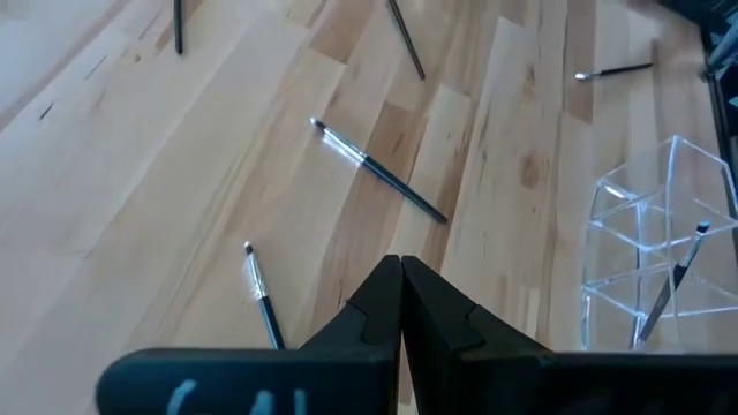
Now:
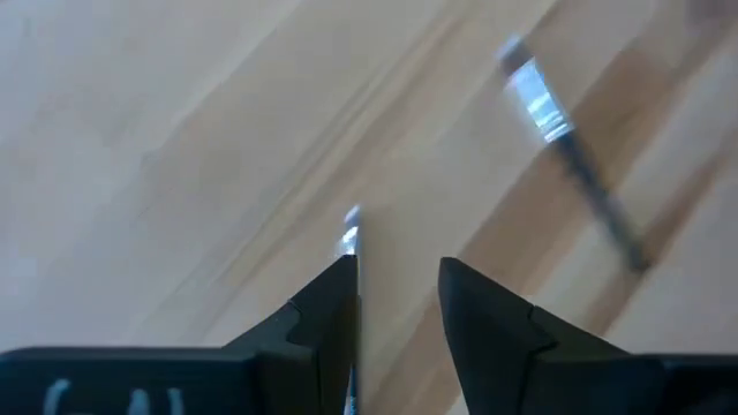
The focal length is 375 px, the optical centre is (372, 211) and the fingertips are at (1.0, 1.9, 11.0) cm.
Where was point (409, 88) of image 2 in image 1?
[261, 159]
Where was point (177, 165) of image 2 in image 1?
[112, 250]
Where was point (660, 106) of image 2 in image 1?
[416, 131]
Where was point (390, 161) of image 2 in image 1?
[262, 205]
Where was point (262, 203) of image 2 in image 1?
[181, 257]
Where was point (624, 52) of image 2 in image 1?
[384, 108]
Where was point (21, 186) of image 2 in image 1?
out of view
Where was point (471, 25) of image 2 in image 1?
[287, 117]
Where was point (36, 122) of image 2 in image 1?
out of view
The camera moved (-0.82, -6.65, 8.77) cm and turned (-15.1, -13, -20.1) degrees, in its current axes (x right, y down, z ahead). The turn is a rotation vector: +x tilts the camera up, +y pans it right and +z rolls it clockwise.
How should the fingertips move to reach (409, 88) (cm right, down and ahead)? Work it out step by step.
Same point in image 1: (261, 159)
Lens distortion: small
Corrected for the turn = (261, 159) rotated by (15.1, 13, 20.1) degrees = (386, 34)
Shift in y = 34 - 88 = -54 px
Pixels from centre = 34 - 211 = -177 px
Depth = (focal length * move down - pixels from centre * move ahead) / shift = (375 * (-6.65) - (-177) * 8.77) / (-54) = (-2493.75 - (-1552.29)) / (-54) = -941.46 / (-54) = 17.4 cm
Right of the camera = (x - centre x) * depth / focal length = (409 - 372) * 17.4 / 375 = 1.7 cm
Down from the camera = (y - centre y) * depth / focal length = (88 - 211) * 17.4 / 375 = -5.7 cm
Offset = (right, down, depth) - fingertips = (1.7, -5.7, 17.4) - (1.0, 1.9, 11.0) = (0.7, -7.6, 6.4) cm
Would the fingertips close on that exact spot? no
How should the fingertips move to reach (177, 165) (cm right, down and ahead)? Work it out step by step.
Same point in image 1: (112, 250)
Lens distortion: small
Corrected for the turn = (112, 250) rotated by (15.1, 13, 20.1) degrees = (233, 83)
Shift in y = 83 - 165 = -82 px
Pixels from centre = 83 - 211 = -128 px
Depth = (focal length * move down - pixels from centre * move ahead) / shift = (375 * (-6.65) - (-128) * 8.77) / (-82) = (-2493.75 - (-1122.56)) / (-82) = -1371.19 / (-82) = 16.7 cm
Right of the camera = (x - centre x) * depth / focal length = (177 - 372) * 16.7 / 375 = -8.7 cm
Down from the camera = (y - centre y) * depth / focal length = (165 - 211) * 16.7 / 375 = -2.0 cm
Offset = (right, down, depth) - fingertips = (-8.7, -2.0, 16.7) - (1.0, 1.9, 11.0) = (-9.7, -3.9, 5.7) cm
Would the fingertips close on that exact spot? no
